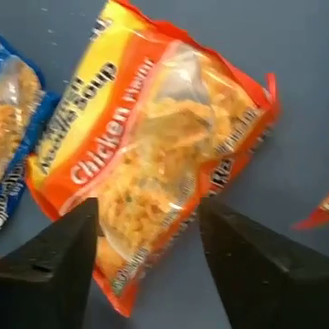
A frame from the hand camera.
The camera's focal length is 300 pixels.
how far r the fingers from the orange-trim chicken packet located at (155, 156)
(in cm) About 3.5 centimetres.
